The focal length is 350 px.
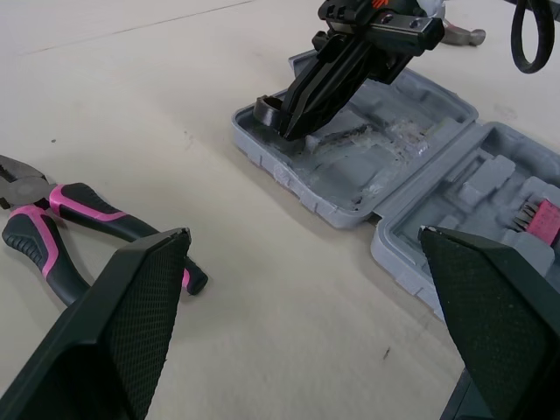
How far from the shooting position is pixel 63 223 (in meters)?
0.202

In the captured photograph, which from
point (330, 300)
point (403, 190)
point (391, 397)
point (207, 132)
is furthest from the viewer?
point (207, 132)

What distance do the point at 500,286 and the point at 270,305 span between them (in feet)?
0.442

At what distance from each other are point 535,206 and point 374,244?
0.136 metres

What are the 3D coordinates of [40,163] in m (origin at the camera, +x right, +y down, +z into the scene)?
(-0.159, -0.032, 0.233)

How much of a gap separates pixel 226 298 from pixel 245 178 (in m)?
0.091

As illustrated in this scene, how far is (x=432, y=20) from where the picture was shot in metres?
0.177

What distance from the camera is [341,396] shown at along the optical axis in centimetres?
16.1

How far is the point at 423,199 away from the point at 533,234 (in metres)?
0.071

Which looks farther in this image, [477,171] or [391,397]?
[477,171]

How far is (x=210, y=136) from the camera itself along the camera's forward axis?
0.880ft

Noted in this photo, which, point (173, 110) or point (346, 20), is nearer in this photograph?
point (346, 20)

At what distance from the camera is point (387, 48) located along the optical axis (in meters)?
0.201

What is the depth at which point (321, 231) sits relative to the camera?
221 mm

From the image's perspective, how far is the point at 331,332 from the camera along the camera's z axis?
0.593ft

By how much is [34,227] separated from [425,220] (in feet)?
0.752

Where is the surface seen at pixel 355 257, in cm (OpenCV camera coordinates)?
(4.8, 2.9, 21.1)

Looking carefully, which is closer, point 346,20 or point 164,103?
point 346,20

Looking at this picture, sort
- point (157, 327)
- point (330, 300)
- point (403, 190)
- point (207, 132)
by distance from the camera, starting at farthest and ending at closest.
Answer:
point (207, 132)
point (403, 190)
point (330, 300)
point (157, 327)

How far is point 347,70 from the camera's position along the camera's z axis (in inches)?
8.35

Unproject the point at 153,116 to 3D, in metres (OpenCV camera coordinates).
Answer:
(-0.098, -0.075, 0.276)

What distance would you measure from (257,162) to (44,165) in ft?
0.468

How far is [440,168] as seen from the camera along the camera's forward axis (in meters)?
0.248
